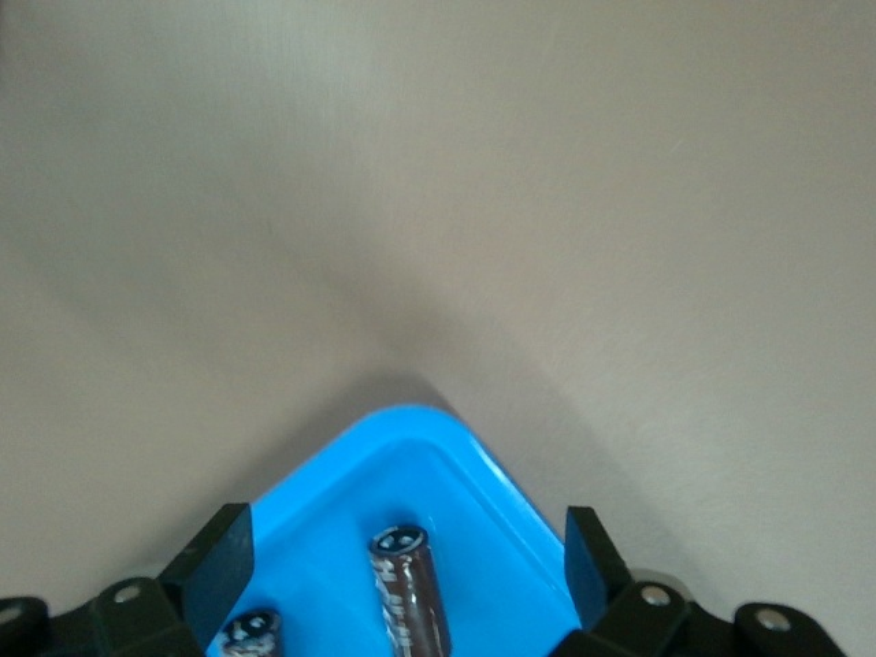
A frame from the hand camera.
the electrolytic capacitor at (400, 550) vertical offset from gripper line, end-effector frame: down: 4.6 centimetres
